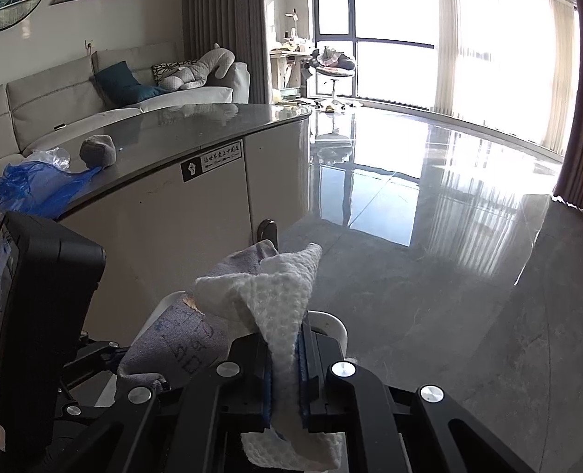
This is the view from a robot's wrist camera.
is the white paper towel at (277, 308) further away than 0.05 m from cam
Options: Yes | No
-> Yes
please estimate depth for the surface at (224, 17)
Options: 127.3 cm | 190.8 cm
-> 190.8 cm
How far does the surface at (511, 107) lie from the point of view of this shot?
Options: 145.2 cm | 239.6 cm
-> 239.6 cm
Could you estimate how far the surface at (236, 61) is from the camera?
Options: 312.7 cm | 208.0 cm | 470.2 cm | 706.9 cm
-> 208.0 cm
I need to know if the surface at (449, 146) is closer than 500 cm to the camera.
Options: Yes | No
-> Yes
